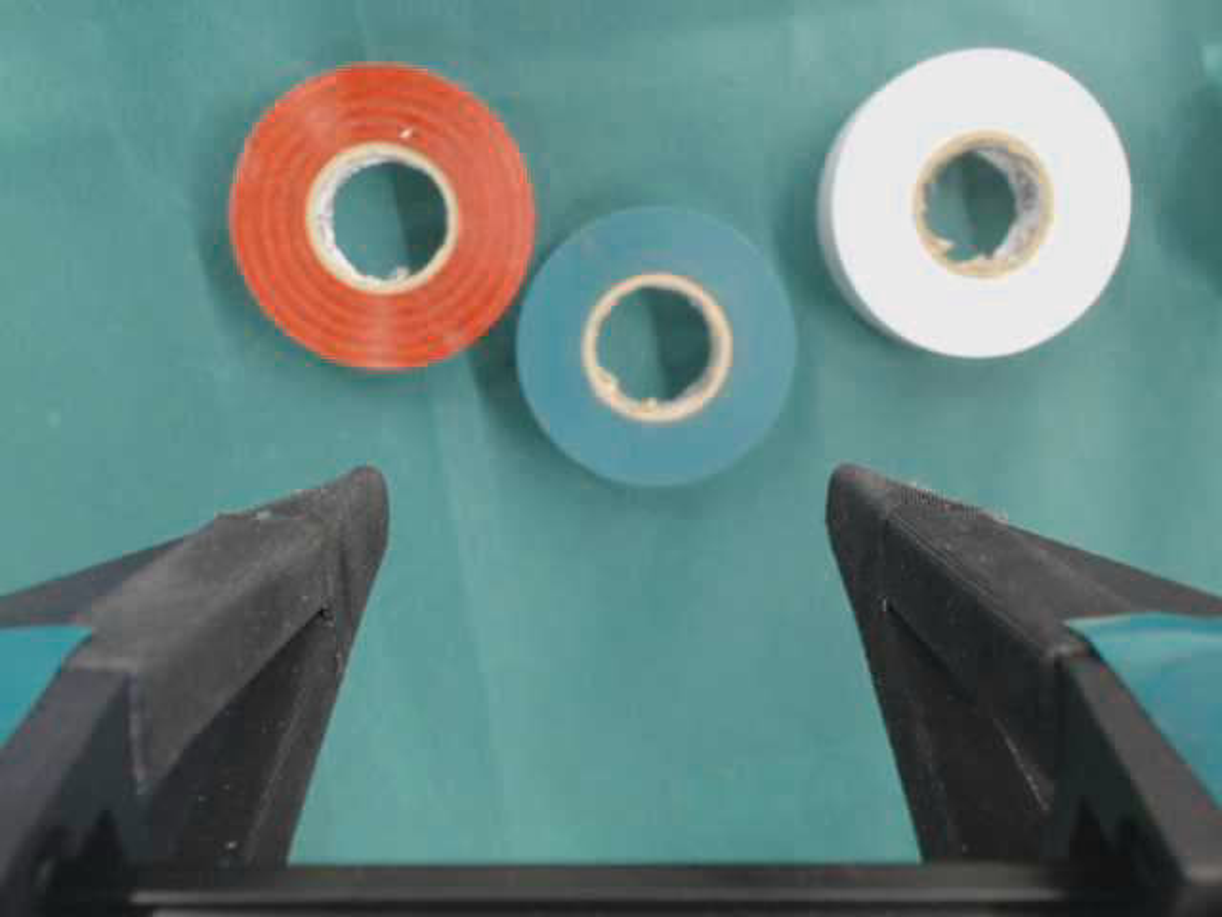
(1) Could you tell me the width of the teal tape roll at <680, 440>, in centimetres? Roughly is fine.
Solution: ~7 centimetres
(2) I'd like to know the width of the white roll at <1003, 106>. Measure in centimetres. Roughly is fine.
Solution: ~8 centimetres
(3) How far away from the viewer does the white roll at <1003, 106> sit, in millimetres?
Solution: ~304 millimetres
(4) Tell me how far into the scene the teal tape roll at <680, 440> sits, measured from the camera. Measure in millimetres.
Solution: ~312 millimetres
